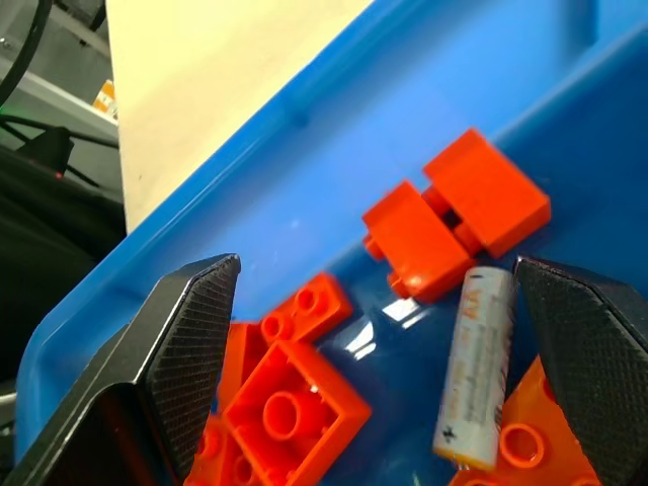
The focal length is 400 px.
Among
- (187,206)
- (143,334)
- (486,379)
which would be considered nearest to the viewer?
(143,334)

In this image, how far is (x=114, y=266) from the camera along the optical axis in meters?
0.143

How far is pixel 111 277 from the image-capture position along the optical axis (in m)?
0.143

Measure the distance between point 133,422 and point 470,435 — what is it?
76 millimetres

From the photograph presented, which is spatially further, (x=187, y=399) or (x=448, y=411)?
(x=448, y=411)

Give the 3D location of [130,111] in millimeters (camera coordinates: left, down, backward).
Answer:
(131, -91, -275)

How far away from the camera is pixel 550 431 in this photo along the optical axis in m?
0.091

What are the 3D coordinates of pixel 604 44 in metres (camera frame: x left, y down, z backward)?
(-0.081, -0.056, -0.111)

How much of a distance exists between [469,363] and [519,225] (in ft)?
0.129

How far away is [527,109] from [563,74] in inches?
0.55

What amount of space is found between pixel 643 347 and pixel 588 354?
0.040 feet

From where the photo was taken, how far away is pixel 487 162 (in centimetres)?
11.3

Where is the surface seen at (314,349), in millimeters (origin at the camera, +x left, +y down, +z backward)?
(1, 36, -135)

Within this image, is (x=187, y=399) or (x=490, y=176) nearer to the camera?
(x=187, y=399)

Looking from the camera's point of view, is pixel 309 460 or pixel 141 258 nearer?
pixel 309 460

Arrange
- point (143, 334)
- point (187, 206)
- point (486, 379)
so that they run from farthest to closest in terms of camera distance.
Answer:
point (187, 206) → point (486, 379) → point (143, 334)

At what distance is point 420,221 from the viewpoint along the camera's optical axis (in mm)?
119

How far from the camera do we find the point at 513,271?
0.109m

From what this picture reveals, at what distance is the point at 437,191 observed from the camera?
120 mm

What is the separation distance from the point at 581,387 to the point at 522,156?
0.237 ft

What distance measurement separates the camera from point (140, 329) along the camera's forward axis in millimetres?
64

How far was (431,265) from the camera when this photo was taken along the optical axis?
0.114 meters

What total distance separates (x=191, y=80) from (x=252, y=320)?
16.2cm
